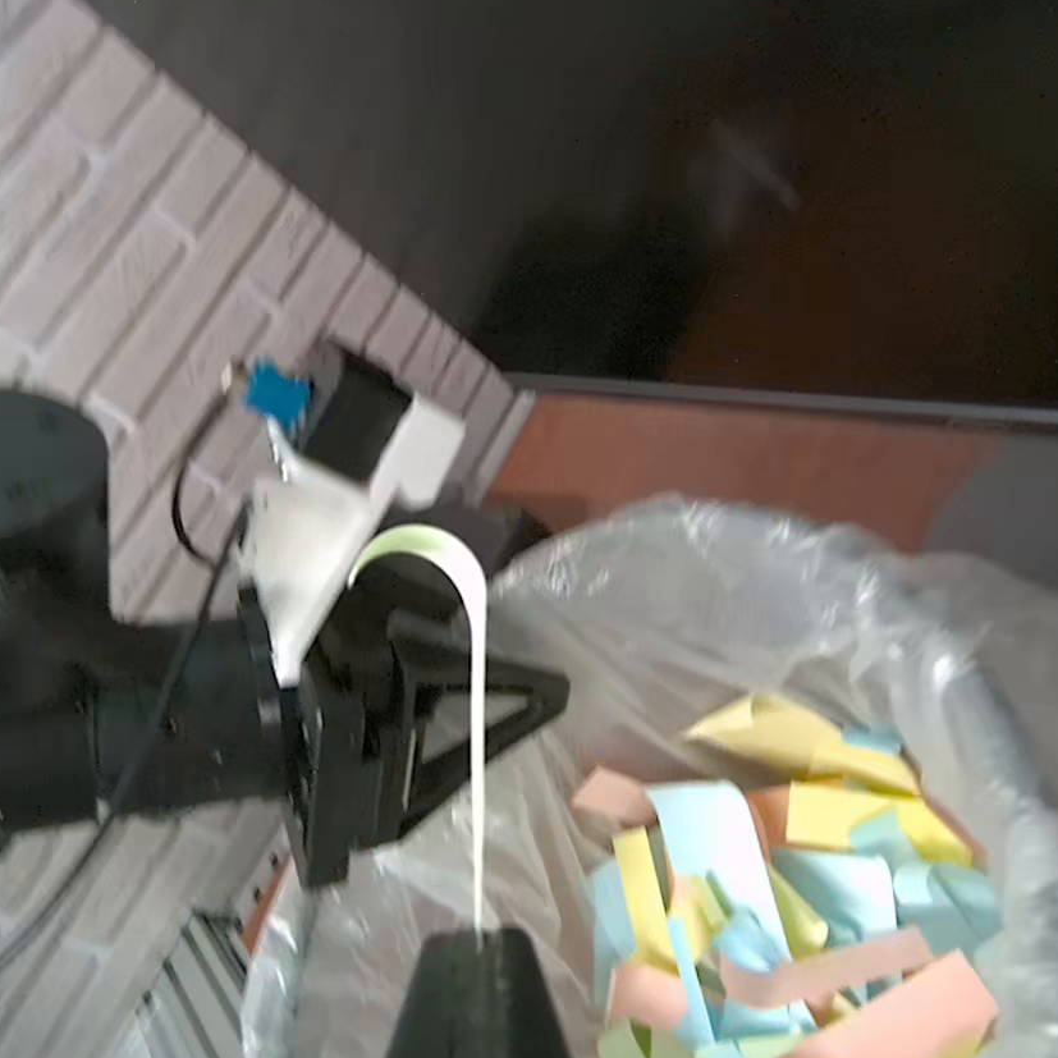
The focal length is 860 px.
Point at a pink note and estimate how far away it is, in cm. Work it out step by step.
Location: (876, 958)
Edges: (725, 988), (932, 952)
Size in the image = sqrt((932 - 725)^2 + (988 - 952)^2) = 210 px
Actual size: about 6.7 cm
Depth = focal length * actual size / size in the image = 860 * 6.7 / 210 = 27.4 cm
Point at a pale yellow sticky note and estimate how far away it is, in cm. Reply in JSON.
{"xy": [646, 910], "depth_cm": 32.7}
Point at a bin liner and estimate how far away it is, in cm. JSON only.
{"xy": [681, 607], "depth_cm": 29.0}
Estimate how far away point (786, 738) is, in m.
0.315
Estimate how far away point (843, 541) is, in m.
0.217
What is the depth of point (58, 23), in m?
0.687
